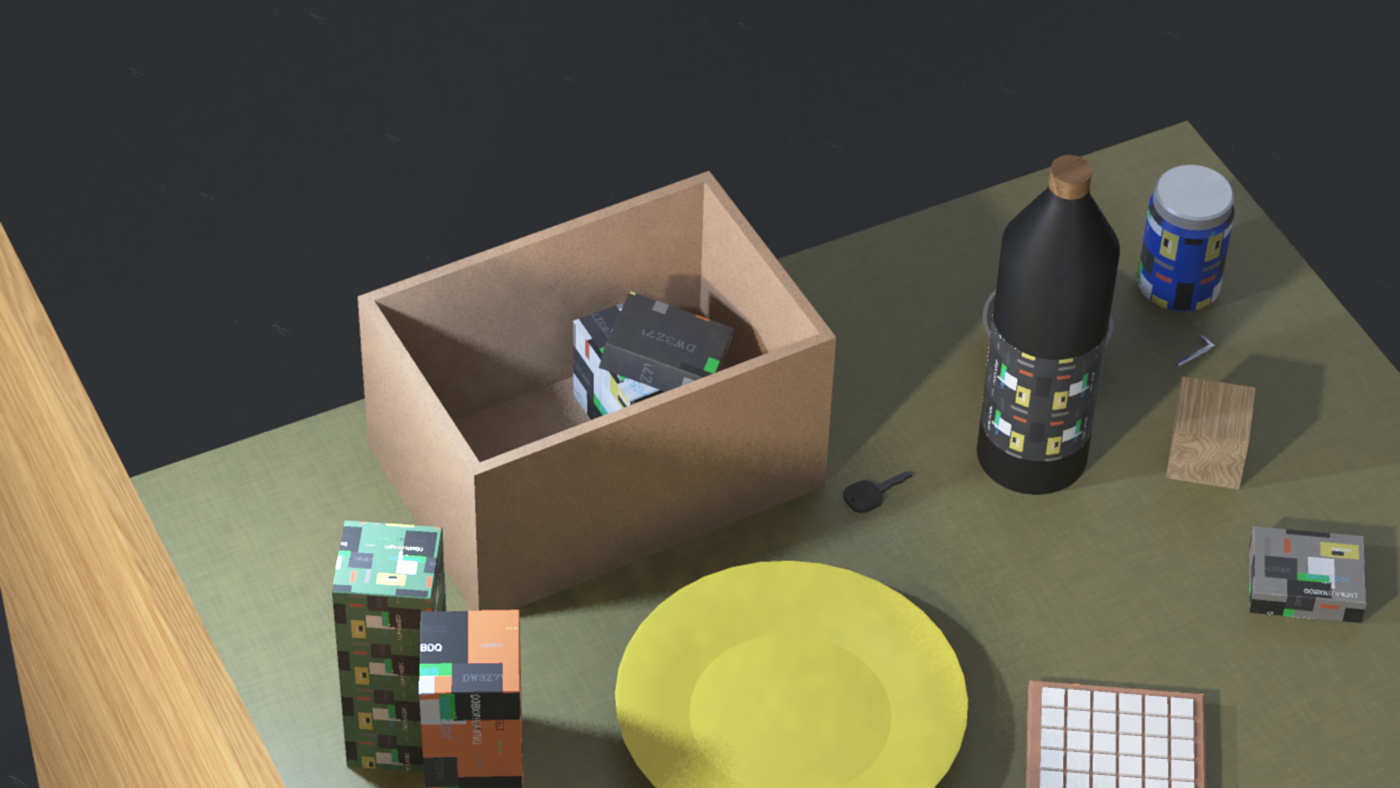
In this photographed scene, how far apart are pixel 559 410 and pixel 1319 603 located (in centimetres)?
61.3

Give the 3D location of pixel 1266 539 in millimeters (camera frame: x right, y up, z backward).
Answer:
(434, -111, -2711)

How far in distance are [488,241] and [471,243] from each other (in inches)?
0.74

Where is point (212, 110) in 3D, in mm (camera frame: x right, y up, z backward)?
(-555, 323, -4028)

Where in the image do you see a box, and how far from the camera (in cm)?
(384,637), 246.1 cm

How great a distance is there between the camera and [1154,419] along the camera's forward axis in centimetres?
282.6

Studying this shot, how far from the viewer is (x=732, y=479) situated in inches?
106.44

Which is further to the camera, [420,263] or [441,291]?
[420,263]

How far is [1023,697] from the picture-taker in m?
2.63

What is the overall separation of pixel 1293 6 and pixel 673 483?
1.76m

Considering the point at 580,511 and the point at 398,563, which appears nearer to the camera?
the point at 398,563

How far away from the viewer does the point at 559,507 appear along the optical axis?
2620 millimetres

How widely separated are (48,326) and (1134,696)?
85.8 cm

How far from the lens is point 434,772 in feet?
7.99

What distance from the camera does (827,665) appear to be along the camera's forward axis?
2.65 meters

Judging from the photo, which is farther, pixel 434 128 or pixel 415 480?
pixel 434 128

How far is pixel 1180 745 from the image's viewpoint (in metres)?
2.59

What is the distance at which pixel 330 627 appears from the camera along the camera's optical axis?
2664 millimetres
